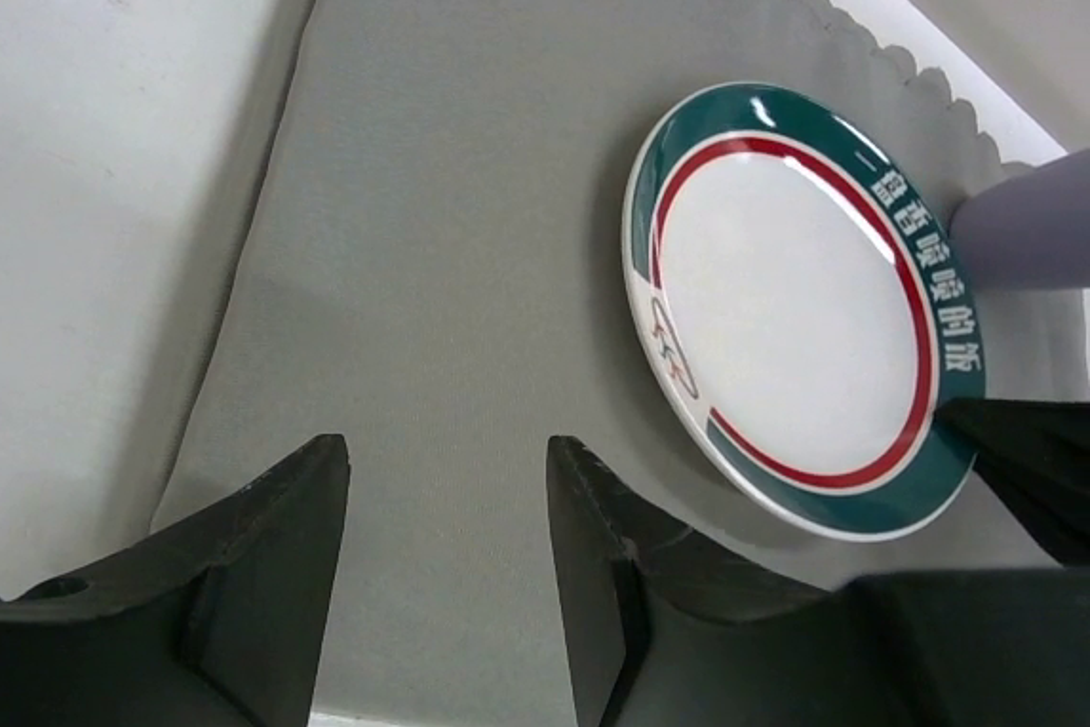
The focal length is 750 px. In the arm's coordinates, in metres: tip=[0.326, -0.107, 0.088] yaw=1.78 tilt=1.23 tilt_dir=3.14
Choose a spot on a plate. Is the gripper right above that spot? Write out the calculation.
Plate: at (807, 305)
Spot straight below the gripper: (327, 496)
Gap right in the image ≈ 0.216 m
Gap up in the image ≈ 0.096 m
Image right, in the arm's axes = (cos(yaw), sin(yaw)) = (cos(1.78), sin(1.78)) = (-0.208, 0.978)
Image up, in the arm's axes = (-sin(yaw), cos(yaw)) = (-0.978, -0.208)
Move = gap right · image right + gap up · image up = 0.216 · (-0.208, 0.978) + 0.096 · (-0.978, -0.208) = (-0.139, 0.191) m
Goal = tip + move = (0.326, -0.107) + (-0.139, 0.191) = (0.187, 0.084) m
Distance to move = √((-0.139)² + 0.191²) = 0.236 m
Lined up (within 0.02 m)? 0.236 ≥ 0.02, so no
